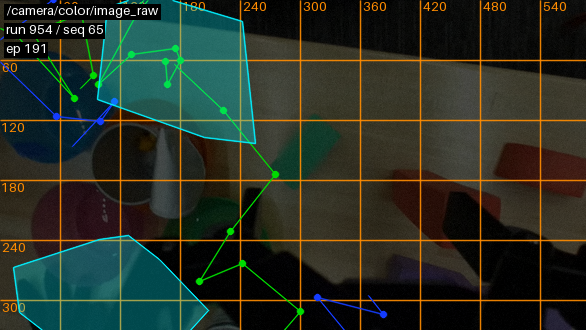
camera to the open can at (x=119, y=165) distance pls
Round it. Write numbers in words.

Thirty-four centimetres

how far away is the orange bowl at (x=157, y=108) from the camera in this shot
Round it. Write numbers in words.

Thirty-five centimetres

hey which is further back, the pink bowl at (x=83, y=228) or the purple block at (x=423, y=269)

The pink bowl

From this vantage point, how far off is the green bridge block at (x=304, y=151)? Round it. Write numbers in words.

Thirty-four centimetres

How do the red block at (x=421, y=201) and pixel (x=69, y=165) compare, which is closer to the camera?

The red block at (x=421, y=201)

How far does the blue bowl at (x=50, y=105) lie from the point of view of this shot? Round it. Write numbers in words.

Forty centimetres

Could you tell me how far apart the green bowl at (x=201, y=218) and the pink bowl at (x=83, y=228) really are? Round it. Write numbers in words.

Fifteen centimetres

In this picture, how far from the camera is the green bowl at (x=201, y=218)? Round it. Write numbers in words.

Thirty-nine centimetres

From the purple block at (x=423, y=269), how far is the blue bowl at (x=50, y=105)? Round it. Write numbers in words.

Forty-six centimetres

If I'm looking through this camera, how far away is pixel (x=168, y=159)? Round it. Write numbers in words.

Thirty centimetres

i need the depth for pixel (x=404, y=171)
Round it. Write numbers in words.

Thirty-five centimetres

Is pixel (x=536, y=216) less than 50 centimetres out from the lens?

Yes

